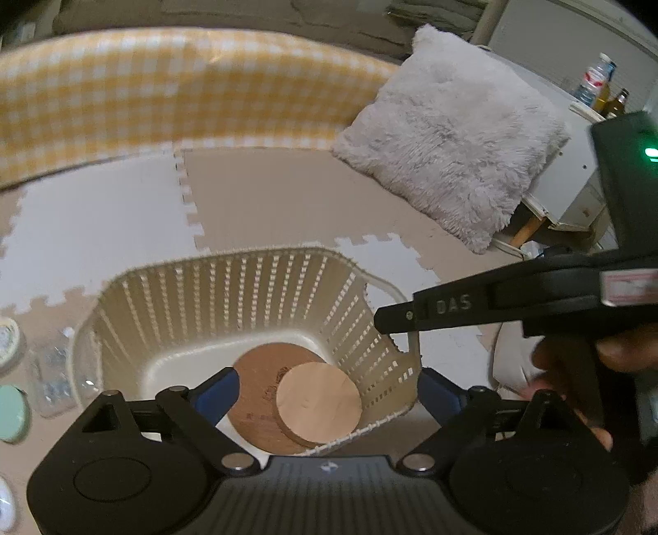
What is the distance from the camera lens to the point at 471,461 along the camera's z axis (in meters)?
0.056

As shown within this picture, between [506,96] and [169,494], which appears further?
[506,96]

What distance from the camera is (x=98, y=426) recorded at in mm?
69

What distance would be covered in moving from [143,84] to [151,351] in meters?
0.391

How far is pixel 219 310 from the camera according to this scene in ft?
0.777

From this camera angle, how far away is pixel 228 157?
0.470 m

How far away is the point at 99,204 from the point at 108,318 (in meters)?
0.277

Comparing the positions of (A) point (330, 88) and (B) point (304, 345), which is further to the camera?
(A) point (330, 88)

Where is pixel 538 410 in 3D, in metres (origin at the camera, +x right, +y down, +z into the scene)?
(0.063, 0.033, 0.072)

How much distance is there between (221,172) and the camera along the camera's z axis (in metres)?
0.435

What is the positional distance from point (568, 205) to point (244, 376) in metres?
0.642

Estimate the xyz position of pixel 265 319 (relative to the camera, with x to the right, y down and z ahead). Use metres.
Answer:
(-0.056, 0.017, 0.269)

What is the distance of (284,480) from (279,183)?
46.5 centimetres

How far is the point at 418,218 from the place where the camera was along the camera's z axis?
0.519m

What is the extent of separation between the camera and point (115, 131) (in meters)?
0.348

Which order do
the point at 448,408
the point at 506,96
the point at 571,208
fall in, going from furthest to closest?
the point at 571,208 → the point at 506,96 → the point at 448,408

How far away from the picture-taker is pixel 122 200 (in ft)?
1.099

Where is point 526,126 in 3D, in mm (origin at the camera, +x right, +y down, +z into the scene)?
(344, -301, 388)

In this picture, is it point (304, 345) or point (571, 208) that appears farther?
point (571, 208)

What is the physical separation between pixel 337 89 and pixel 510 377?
1.793 ft

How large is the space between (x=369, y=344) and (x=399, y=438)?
96mm

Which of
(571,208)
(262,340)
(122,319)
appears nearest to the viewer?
(122,319)

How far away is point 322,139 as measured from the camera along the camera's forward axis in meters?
0.578
